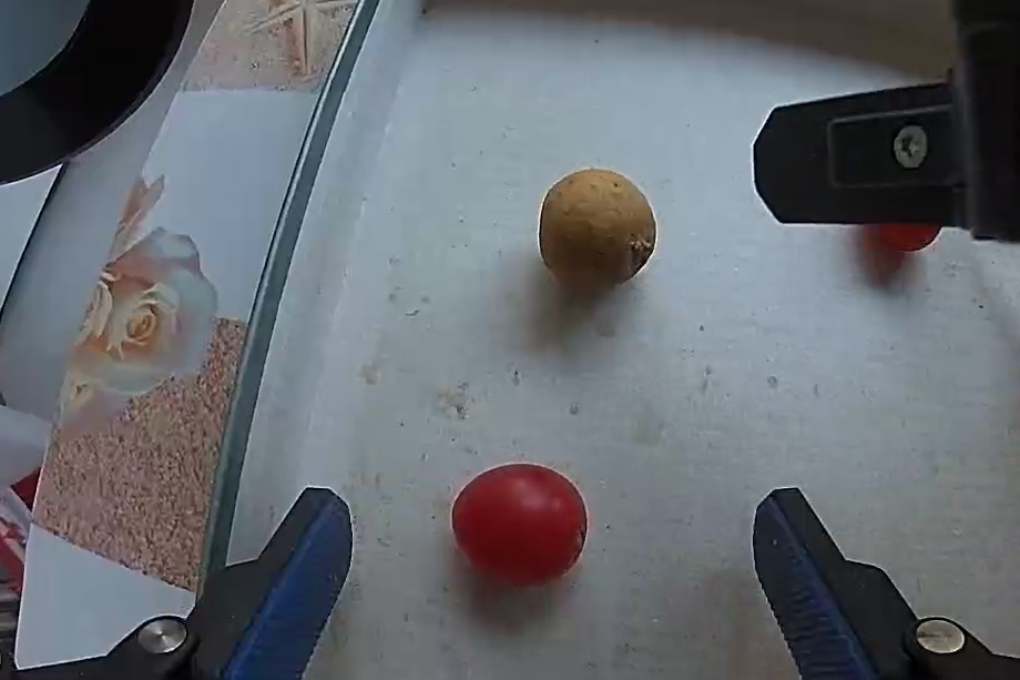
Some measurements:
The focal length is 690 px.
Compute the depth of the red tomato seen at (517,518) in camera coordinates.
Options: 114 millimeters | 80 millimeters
114 millimeters
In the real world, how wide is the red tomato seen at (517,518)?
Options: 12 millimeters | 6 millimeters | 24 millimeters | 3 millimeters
24 millimeters
